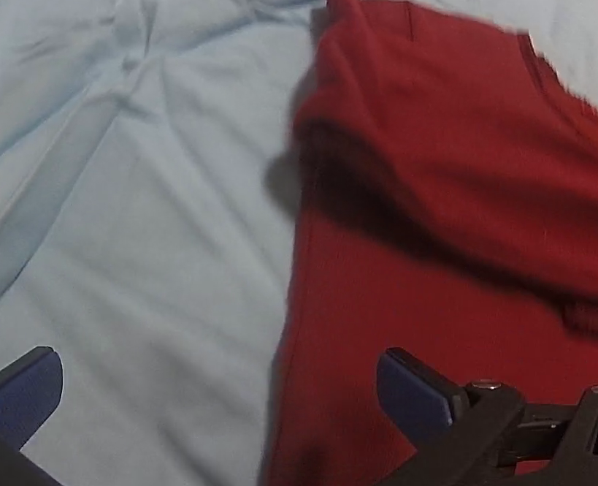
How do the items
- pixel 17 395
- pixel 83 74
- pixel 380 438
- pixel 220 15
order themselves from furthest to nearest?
pixel 220 15, pixel 83 74, pixel 380 438, pixel 17 395

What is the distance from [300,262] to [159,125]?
0.313ft

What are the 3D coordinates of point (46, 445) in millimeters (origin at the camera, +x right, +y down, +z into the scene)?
(-99, 83, 193)

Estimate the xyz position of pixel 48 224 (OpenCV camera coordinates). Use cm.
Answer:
(-11.0, -0.8, 22.4)

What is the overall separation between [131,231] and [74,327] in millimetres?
48

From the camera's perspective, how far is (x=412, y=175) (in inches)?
10.10

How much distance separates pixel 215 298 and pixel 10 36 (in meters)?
0.202

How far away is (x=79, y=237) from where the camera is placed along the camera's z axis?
0.738ft

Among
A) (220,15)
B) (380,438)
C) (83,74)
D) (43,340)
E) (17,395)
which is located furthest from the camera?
(220,15)

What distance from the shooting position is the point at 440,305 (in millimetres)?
225

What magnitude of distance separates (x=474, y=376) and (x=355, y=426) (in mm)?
56

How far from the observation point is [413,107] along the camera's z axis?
284 millimetres

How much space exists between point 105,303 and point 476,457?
175 mm

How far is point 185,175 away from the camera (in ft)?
0.791

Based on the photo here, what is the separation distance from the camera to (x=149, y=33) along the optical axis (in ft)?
0.905

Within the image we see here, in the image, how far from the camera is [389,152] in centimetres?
22.9

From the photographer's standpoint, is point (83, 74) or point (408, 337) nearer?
point (408, 337)

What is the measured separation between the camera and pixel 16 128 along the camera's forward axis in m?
0.232

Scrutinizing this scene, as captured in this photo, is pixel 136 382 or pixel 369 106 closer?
pixel 136 382

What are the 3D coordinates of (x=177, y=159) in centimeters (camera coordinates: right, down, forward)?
(-5.5, -3.8, 24.4)

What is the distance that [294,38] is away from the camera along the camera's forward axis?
314 millimetres

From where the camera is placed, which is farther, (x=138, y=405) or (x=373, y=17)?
(x=373, y=17)

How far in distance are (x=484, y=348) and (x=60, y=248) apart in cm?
18.6
